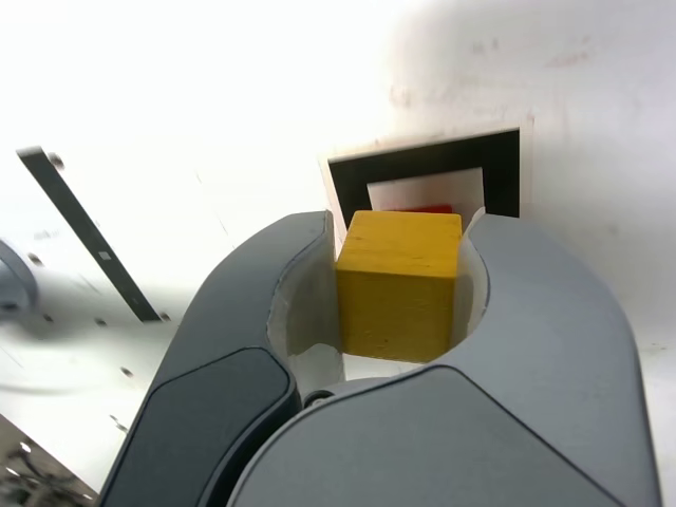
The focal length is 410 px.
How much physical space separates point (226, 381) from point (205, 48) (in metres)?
0.182

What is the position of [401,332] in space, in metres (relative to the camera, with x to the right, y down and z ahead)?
(0.020, 0.023, 0.120)

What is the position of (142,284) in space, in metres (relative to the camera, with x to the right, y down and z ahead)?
(-0.145, 0.023, 0.308)

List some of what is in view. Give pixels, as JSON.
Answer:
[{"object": "red cube", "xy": [428, 210]}]

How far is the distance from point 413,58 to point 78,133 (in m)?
0.193

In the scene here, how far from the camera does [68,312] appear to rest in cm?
34.2

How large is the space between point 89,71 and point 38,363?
320mm

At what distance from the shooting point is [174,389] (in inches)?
2.78

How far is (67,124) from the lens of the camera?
0.235 meters

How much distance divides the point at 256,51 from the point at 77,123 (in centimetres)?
11.8

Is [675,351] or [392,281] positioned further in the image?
[675,351]

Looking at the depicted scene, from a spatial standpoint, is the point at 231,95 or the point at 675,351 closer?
the point at 231,95

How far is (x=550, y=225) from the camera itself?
22.8 cm

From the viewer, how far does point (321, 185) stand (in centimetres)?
23.5

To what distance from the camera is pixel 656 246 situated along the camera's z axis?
0.742 feet

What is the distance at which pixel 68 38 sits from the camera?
206mm

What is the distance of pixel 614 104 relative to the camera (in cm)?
18.7

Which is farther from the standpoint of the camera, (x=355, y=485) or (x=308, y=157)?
(x=308, y=157)
